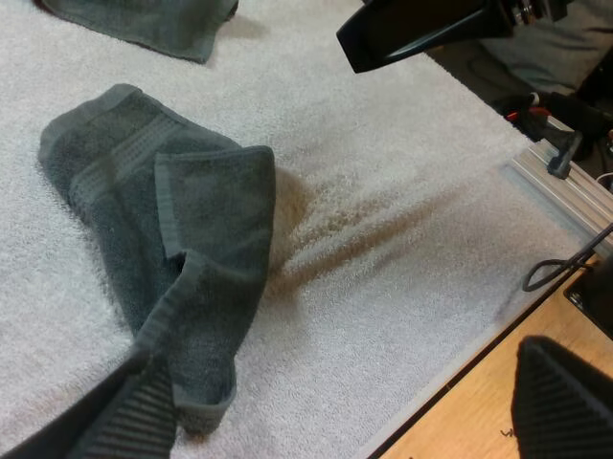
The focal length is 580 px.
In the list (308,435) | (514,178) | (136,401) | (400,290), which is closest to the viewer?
(136,401)

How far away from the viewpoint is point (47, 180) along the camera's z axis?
459 millimetres

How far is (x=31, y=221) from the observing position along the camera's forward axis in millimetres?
433

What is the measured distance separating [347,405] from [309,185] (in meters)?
0.22

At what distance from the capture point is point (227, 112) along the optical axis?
57.7 cm

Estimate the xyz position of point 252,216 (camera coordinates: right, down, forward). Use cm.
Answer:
(-5.3, -1.9, 47.4)

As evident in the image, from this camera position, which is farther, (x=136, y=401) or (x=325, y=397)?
(x=325, y=397)

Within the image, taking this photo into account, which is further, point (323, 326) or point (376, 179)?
point (376, 179)

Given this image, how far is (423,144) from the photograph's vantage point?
637 millimetres

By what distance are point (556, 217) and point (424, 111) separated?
0.19 metres

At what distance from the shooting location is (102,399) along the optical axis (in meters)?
0.08

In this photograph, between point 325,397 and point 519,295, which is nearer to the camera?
point 325,397

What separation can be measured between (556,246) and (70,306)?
0.45 meters

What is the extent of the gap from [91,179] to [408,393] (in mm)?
287

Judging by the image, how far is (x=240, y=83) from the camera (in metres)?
0.61

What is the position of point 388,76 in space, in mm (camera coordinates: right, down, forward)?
(85, -198, 708)

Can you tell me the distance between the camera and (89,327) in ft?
1.29

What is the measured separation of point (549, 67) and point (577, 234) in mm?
775

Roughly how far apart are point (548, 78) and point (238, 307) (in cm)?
106.9

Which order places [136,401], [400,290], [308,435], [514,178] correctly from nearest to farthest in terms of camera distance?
[136,401] → [308,435] → [400,290] → [514,178]

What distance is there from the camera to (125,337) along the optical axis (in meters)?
0.40

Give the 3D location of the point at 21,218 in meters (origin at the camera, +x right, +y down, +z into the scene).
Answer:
(-0.218, -0.016, 0.432)

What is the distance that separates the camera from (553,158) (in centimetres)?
64.9
